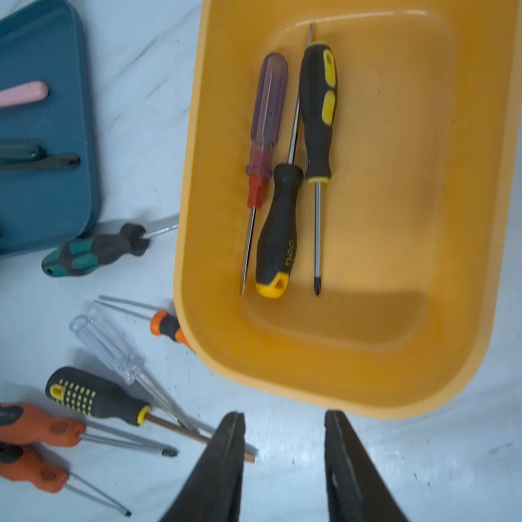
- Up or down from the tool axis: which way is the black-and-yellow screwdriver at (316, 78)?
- up
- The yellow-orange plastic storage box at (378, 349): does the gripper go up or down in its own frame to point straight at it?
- down
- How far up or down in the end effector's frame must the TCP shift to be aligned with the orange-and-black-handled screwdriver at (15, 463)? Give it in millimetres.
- 190 millimetres down
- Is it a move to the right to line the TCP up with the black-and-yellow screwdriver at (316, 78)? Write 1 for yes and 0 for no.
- 1
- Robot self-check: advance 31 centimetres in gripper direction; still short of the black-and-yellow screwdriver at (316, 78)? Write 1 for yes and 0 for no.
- 0
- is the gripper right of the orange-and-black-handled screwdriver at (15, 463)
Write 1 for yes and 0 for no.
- 1
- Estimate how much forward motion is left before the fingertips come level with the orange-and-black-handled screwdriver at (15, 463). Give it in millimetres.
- 100 millimetres
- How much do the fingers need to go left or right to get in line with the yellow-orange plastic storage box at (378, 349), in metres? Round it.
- 0.06 metres right
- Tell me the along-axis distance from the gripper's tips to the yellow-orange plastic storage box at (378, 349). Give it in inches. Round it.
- 4 inches
